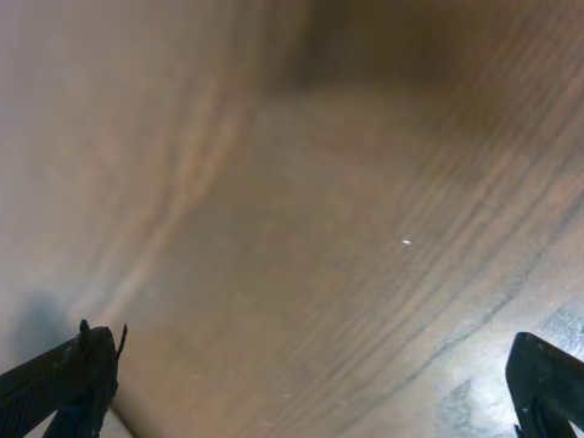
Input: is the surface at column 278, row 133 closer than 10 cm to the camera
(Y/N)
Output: N
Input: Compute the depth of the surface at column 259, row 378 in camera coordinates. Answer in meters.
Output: 0.252 m
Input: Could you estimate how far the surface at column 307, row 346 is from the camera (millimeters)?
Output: 232 mm
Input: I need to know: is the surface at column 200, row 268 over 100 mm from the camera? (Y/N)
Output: Y
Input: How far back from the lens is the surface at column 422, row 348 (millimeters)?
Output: 197 mm
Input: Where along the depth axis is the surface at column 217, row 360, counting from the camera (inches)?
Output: 10.5 in
